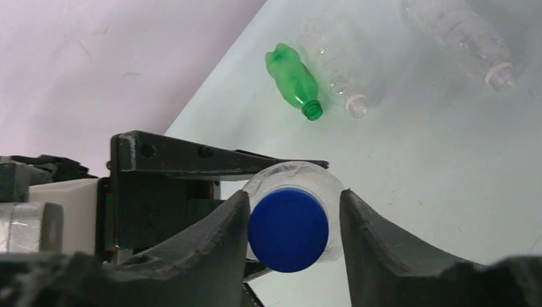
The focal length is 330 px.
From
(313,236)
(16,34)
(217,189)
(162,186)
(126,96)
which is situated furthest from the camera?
(126,96)

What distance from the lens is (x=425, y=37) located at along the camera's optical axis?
0.485 meters

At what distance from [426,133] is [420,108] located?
3.9 cm

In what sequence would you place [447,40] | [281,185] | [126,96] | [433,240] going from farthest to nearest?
1. [126,96]
2. [447,40]
3. [433,240]
4. [281,185]

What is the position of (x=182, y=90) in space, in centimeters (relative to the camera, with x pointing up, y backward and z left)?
(14.8, -80.3, 20.7)

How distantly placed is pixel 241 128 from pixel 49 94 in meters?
0.372

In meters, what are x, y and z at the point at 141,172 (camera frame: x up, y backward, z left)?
(-0.010, -0.187, 0.071)

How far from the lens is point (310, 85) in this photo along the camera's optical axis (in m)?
0.530

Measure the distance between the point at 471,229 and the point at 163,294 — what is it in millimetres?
385

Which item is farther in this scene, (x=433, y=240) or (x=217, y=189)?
(x=433, y=240)

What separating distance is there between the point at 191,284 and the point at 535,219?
38.5 centimetres

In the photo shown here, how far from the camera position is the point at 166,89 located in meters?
0.781

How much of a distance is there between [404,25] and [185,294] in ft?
1.812

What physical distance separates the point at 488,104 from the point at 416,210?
0.161 meters

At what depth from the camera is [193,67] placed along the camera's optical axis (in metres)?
0.791

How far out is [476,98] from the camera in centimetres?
40.6

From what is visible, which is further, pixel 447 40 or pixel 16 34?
pixel 16 34

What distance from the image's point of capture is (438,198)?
0.385m

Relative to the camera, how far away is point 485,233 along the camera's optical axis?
1.126ft

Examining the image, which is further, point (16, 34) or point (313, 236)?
point (16, 34)

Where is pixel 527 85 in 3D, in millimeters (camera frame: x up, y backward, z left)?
(82, -376, -309)

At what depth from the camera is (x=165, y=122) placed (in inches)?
32.43

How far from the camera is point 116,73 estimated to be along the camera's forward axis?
0.706 metres
